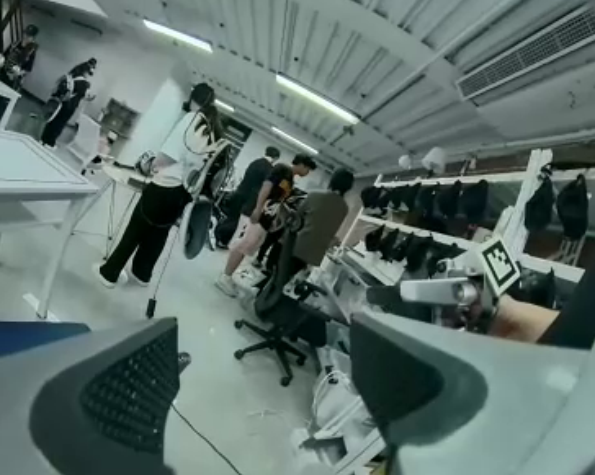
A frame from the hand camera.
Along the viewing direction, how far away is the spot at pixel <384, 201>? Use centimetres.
I'd say 230.9cm.
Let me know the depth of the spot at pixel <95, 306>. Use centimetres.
Somewhere near 120.3cm.
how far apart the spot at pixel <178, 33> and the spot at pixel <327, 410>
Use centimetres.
411.8cm or so.
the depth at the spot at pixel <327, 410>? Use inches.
I'd estimate 49.3in.
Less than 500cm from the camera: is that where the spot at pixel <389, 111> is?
yes
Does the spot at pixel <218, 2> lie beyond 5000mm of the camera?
no
